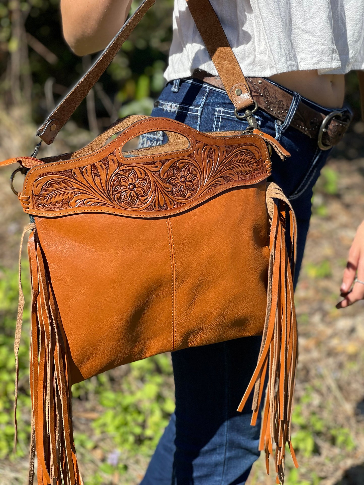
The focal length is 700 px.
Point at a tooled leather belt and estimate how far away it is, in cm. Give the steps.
Location: (281, 108)
Edge pixels: (195, 69), (343, 133)
Span in pixels = sqrt((343 - 195)**2 + (133 - 69)**2) = 161 px
True span ~ 19.7 cm
Distance = focal length * true span / span in pixels = 700 * 19.7 / 161 = 85.7 cm
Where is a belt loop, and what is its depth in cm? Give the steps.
Location: (289, 116)
Edge pixels: (275, 139), (299, 94)
Span in pixels = sqrt((299 - 275)**2 + (139 - 94)**2) = 51 px
True span ~ 6.1 cm
Distance = focal length * true span / span in pixels = 700 * 6.1 / 51 = 83.7 cm
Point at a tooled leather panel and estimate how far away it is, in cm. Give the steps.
Location: (144, 180)
Edge pixels: (20, 199), (269, 162)
Span in pixels = sqrt((269 - 20)**2 + (199 - 162)**2) = 252 px
True span ~ 28.0 cm
Distance = focal length * true span / span in pixels = 700 * 28.0 / 252 = 77.8 cm
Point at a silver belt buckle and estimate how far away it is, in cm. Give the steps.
Location: (325, 129)
Edge pixels: (319, 148), (334, 111)
Span in pixels = sqrt((334 - 319)**2 + (148 - 111)**2) = 40 px
True span ~ 5.0 cm
Distance = focal length * true span / span in pixels = 700 * 5.0 / 40 = 87.5 cm
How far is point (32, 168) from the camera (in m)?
0.75
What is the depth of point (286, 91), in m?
0.84
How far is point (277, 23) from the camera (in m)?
0.81
